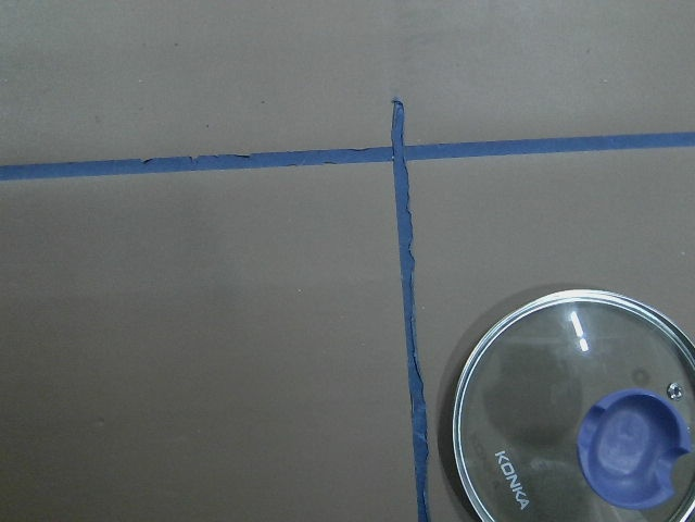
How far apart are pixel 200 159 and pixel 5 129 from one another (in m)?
0.128

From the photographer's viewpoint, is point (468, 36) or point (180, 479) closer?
point (180, 479)

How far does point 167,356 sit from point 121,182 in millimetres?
116

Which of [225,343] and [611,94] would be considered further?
[611,94]

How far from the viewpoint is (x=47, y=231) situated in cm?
32.3

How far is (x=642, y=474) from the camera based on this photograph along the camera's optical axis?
0.878 ft

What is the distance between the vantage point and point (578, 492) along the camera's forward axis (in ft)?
1.033

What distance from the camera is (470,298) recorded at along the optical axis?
0.328m

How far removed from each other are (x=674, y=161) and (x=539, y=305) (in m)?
0.140

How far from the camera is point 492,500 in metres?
0.312

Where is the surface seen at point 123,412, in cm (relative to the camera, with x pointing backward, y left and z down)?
(-31.4, 14.0, 9.2)

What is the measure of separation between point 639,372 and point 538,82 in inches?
7.98

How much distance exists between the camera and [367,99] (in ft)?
1.112

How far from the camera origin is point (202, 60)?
338 mm

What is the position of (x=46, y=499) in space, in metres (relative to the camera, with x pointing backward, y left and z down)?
(-0.307, 0.184, 0.144)

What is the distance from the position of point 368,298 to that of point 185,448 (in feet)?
0.483

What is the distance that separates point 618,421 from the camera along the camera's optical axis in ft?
0.891

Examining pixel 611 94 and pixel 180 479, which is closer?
pixel 180 479

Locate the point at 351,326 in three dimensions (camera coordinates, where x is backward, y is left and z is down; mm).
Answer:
(-324, -2, 40)

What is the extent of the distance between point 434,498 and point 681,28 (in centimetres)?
36.1

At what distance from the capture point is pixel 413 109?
1.113 ft
